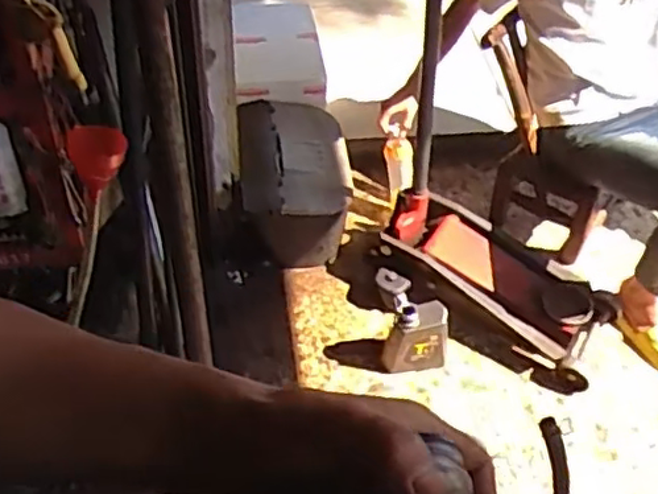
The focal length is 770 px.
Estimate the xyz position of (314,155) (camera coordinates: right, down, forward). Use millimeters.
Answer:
(-33, -208, 1750)

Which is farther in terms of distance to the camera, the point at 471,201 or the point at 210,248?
the point at 471,201

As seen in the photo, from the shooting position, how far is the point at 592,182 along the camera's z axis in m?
1.625

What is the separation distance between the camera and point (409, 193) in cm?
164.4

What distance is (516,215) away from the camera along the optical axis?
1.859 metres

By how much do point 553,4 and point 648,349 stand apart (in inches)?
29.66

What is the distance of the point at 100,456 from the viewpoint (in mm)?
372

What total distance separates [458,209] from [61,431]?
142.4 centimetres

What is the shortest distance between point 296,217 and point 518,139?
581 mm

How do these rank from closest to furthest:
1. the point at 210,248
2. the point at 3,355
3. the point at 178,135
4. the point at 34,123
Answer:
the point at 3,355, the point at 34,123, the point at 178,135, the point at 210,248

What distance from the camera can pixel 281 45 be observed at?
185.0cm

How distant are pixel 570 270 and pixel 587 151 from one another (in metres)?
0.316

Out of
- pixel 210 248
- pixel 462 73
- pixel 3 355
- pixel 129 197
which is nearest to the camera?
pixel 3 355

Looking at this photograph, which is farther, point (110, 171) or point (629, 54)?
point (629, 54)

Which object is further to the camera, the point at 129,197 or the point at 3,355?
the point at 129,197

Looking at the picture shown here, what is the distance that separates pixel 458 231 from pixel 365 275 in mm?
224

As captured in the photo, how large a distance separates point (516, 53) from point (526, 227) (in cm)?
43.2

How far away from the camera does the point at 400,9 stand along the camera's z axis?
2.406 meters

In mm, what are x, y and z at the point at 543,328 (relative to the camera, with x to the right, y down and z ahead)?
(449, 169, 1599)

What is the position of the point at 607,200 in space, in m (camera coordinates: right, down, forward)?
(0.674, -0.113, 1.851)

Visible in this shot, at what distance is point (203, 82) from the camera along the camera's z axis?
1468mm

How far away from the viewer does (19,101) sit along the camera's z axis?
102.4 cm

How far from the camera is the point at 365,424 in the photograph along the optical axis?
0.305 m
